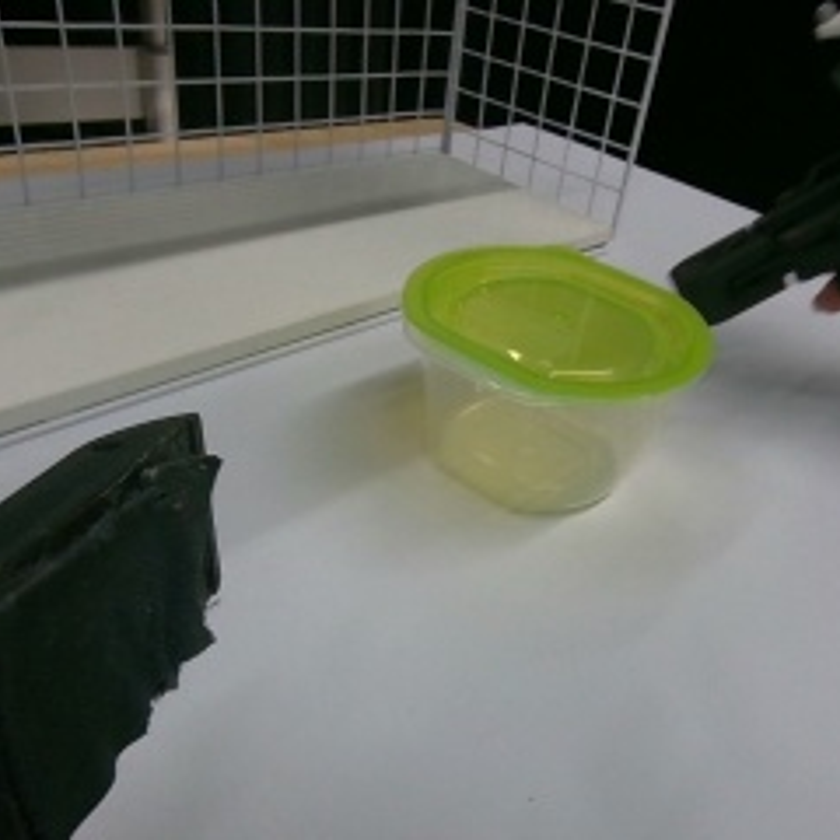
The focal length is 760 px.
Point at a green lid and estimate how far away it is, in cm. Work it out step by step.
Position in the image: (537, 313)
Opposite edges: (402, 309), (709, 335)
Size in the image = sqrt((709 - 402)**2 + (335 - 309)**2) = 308 px
Physical size ~ 10.5 cm
Depth = focal length * physical size / size in the image = 760 * 10.5 / 308 = 25.9 cm
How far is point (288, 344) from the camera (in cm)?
31.9
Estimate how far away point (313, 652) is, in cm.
20.1
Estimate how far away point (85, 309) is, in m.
0.29
